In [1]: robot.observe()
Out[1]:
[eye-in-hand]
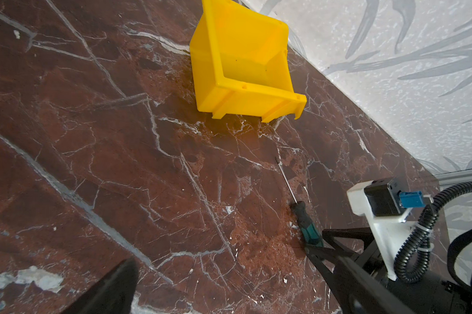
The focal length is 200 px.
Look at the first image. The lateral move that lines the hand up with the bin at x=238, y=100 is 0.7 cm to the right.
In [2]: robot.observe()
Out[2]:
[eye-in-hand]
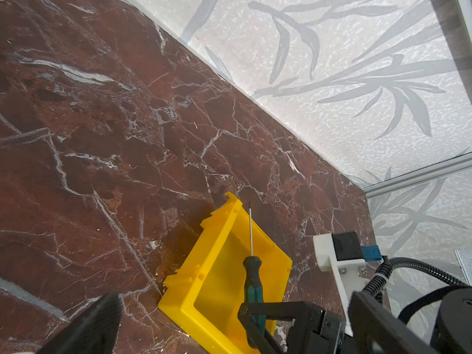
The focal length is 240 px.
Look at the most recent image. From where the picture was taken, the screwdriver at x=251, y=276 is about 29.3 cm away.
